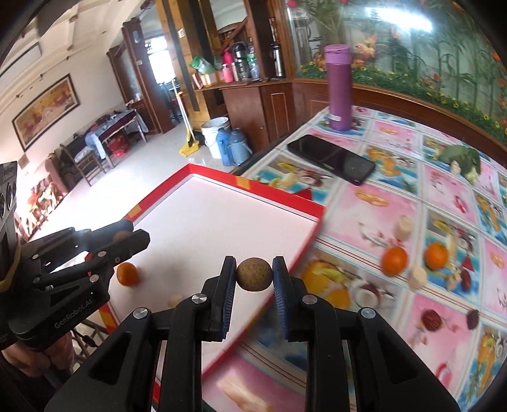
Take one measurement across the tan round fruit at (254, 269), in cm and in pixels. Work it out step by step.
True size ≈ 2.1 cm
Endpoints: (254, 257), (254, 292)
Size in pixels = 292 − 257 = 35 px
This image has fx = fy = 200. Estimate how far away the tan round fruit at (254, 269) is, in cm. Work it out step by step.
Distance = focal length × true size ÷ size in pixels = 200 × 2.1 ÷ 35 = 12.0 cm
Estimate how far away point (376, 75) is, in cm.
81.9
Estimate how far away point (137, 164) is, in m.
2.503
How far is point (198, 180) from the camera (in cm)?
34.3
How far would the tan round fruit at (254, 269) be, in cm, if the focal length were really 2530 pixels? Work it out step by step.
Distance = focal length × true size ÷ size in pixels = 2530 × 2.1 ÷ 35 = 151.8 cm
